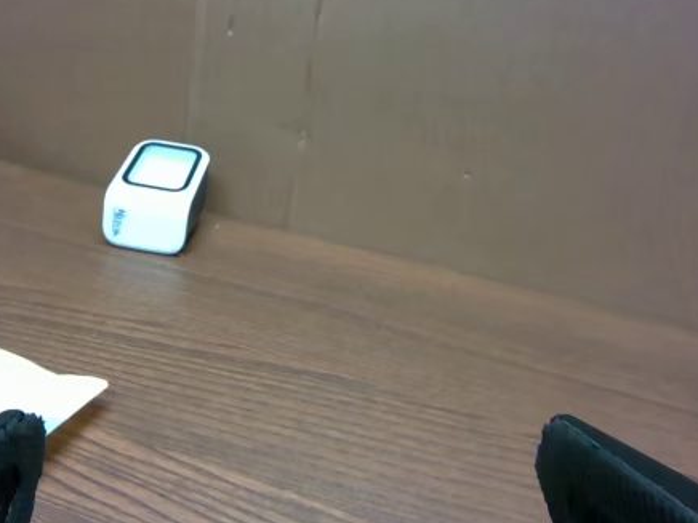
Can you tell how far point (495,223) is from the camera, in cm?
60.6 cm.
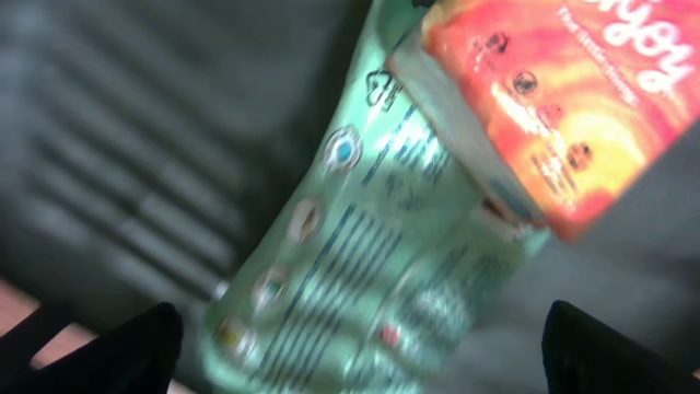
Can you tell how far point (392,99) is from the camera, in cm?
8.1 cm.
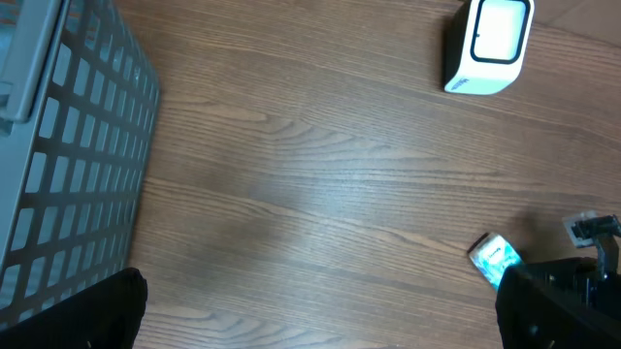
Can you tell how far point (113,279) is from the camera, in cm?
8.1 cm.
